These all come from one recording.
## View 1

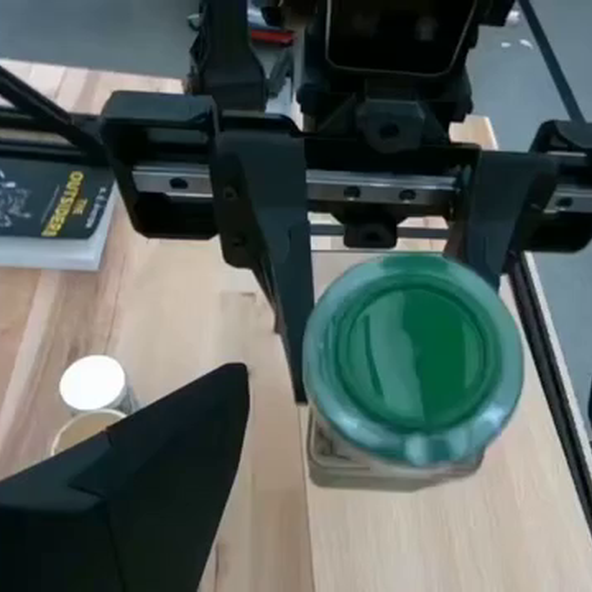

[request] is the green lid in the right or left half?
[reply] Right.
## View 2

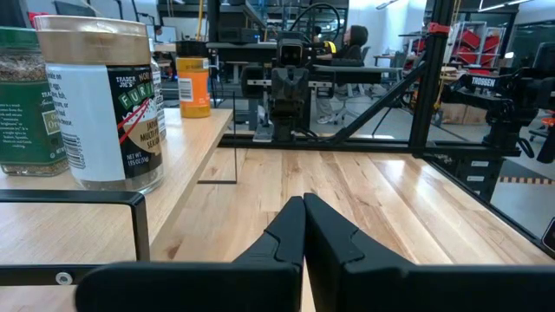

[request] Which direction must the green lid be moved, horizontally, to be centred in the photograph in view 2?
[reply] Right.
